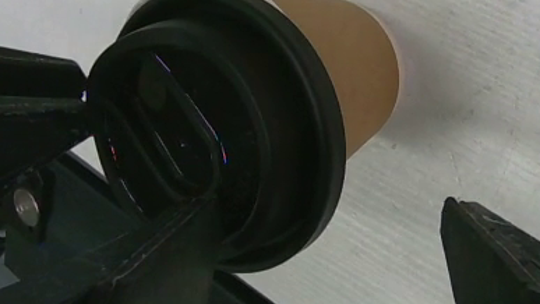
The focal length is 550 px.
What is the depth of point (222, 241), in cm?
15.8
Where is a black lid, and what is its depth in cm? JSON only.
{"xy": [212, 98], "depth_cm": 14.9}
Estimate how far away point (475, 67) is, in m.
0.221
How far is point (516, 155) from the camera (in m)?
0.220
